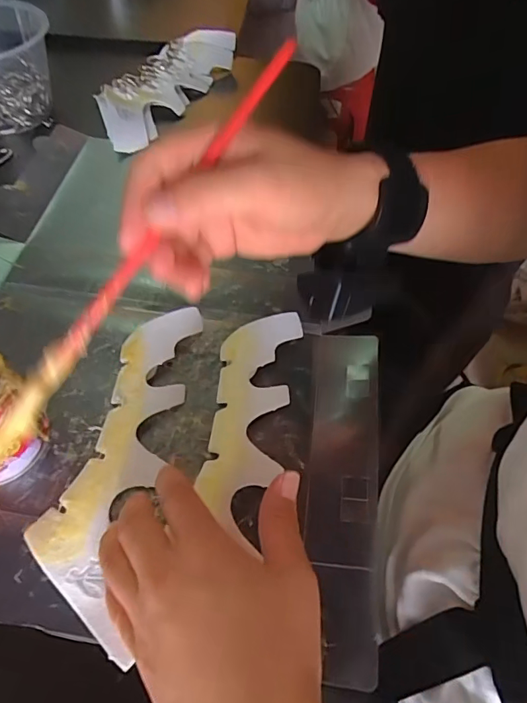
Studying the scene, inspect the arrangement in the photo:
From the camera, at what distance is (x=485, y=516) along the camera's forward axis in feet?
1.002

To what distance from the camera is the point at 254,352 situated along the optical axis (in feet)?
1.118

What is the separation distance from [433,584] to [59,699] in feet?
0.796

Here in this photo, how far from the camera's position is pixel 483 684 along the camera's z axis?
26.8 centimetres

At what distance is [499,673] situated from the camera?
10.40 inches

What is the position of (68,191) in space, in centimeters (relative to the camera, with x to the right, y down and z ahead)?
(-19.3, -15.8, 44.2)

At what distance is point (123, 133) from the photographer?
1.527 ft

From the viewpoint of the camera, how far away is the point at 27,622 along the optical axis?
249 millimetres

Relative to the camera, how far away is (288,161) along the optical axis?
20.5 cm

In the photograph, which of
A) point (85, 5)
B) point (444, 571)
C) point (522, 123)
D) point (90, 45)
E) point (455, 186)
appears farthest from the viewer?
point (522, 123)

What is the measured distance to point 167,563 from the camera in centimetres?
20.2

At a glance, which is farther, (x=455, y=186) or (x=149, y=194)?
(x=455, y=186)

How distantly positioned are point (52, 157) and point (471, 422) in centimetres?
46.7

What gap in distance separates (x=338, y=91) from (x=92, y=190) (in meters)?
0.968

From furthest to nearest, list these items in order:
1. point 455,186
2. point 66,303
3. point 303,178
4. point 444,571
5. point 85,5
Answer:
1. point 85,5
2. point 66,303
3. point 444,571
4. point 455,186
5. point 303,178

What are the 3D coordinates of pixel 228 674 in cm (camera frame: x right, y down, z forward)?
(-1.3, 11.5, 16.5)

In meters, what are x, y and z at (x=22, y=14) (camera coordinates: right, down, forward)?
(-0.248, -0.346, 0.455)

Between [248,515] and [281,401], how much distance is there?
0.264 feet

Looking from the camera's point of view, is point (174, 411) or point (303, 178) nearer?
point (303, 178)

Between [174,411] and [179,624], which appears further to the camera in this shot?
[174,411]

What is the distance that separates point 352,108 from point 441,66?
58.0 centimetres

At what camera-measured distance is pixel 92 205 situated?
1.451ft

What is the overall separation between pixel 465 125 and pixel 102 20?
2.292ft
